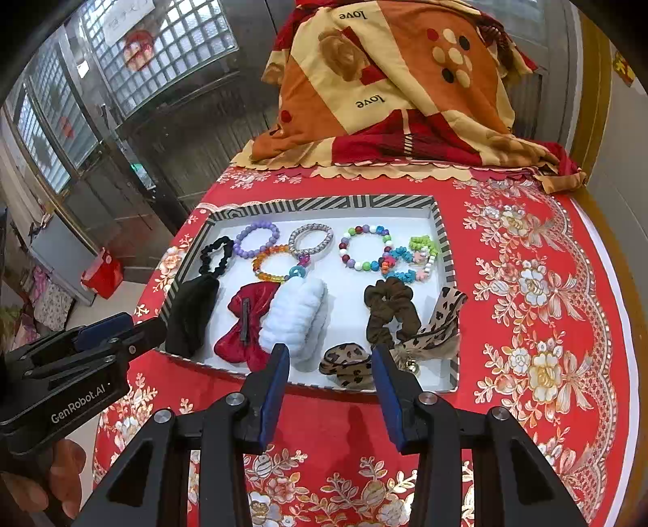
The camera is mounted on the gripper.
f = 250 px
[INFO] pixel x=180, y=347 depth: 24cm
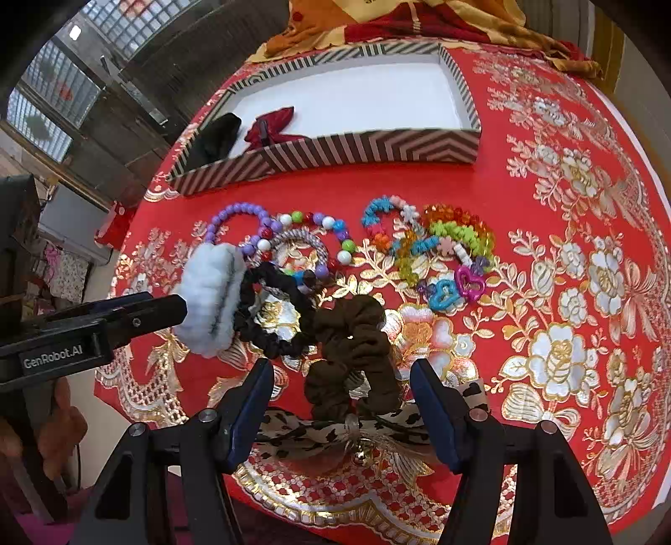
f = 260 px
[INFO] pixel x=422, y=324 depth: 15cm
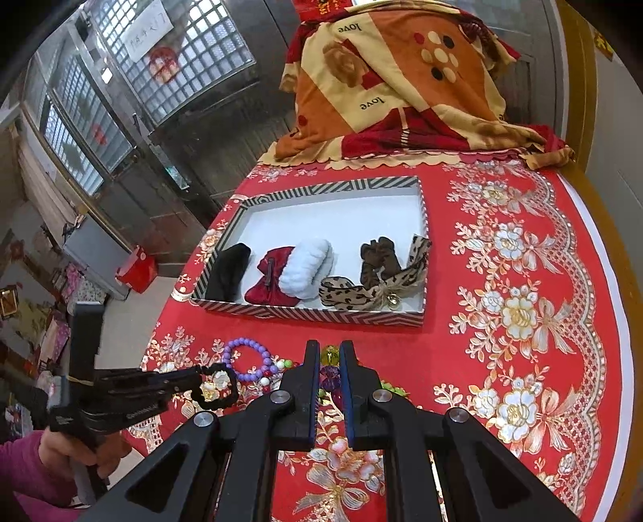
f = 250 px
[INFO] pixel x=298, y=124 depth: 54cm
